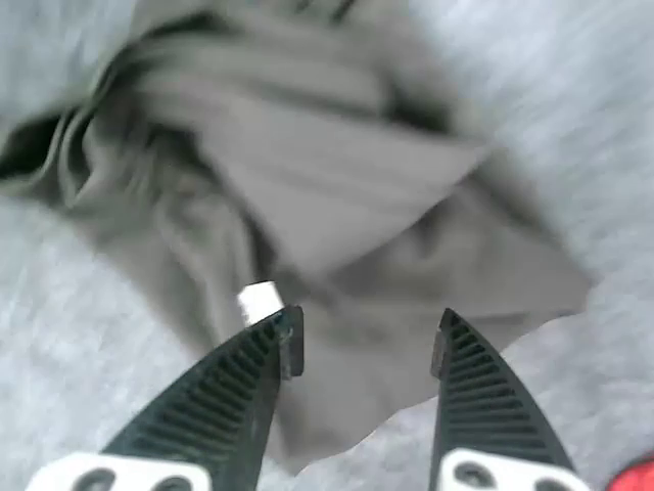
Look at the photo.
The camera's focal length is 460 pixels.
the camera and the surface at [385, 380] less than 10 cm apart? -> no
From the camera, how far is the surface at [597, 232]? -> 18.9 cm
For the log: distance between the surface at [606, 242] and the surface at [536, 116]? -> 6.2 cm
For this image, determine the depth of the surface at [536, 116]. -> 17.3 cm
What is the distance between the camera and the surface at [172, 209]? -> 17.3 cm
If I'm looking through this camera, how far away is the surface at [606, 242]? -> 19.1 cm
